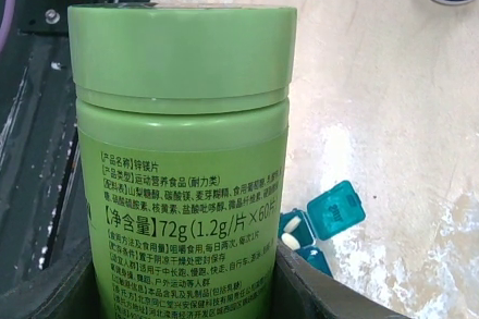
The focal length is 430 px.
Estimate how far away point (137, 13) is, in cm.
7.2
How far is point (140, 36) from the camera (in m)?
0.074
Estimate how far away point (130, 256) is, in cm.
9.4
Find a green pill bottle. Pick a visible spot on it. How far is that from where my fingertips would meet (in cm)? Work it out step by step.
Where the fingertips would meet: at (185, 242), depth ≈ 14.9 cm
Green pill bottle: at (184, 85), depth ≈ 7.6 cm
Forward = object depth − fingertip depth = 7.6 − 14.9 = -7.3 cm
Right of the fingertips ≈ 0.1 cm
Down from the fingertips ≈ -3.7 cm
Total distance = √(forward² + right² + down²) = √((-7.3)² + 0.1² + (-3.7)²) = 8.2 cm
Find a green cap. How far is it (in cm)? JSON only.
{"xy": [143, 58], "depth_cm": 7.5}
